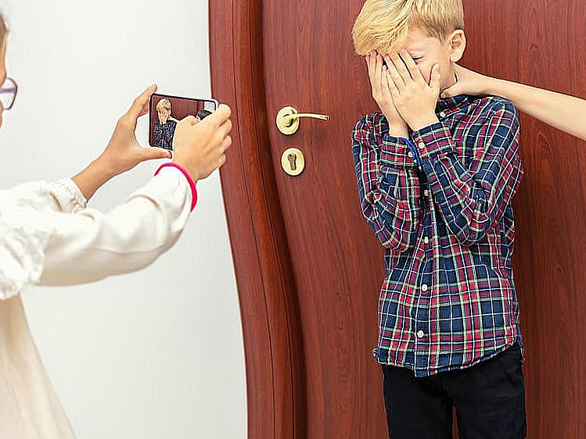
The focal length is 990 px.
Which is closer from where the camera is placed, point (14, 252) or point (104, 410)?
point (14, 252)

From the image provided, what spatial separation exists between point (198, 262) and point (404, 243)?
505mm

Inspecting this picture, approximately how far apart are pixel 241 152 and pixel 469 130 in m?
0.47

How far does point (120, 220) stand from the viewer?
3.58ft

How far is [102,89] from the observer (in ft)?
6.08

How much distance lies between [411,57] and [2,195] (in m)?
0.65

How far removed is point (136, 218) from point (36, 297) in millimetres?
848

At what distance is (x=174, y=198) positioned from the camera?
3.77ft

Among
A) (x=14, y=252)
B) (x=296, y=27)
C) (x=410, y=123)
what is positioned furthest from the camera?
(x=296, y=27)

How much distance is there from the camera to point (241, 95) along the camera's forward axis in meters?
1.78

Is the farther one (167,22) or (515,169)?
(167,22)

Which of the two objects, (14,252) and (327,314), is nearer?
(14,252)

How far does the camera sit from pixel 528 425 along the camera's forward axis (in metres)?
1.73

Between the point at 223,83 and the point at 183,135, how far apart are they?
0.55m

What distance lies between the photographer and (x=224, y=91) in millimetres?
1784

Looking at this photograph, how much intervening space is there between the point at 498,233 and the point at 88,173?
2.03 ft

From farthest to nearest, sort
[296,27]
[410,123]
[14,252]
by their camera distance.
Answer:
[296,27]
[410,123]
[14,252]

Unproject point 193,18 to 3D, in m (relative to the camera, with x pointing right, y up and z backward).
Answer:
(-0.18, 0.37, -1.82)

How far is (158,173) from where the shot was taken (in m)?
1.19

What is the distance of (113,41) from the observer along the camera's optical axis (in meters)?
1.84

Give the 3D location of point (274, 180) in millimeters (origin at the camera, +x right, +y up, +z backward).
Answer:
(-33, 72, -1805)

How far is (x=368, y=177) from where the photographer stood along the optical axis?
1.50 meters

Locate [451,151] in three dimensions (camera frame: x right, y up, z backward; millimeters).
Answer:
(229, 99, -1417)
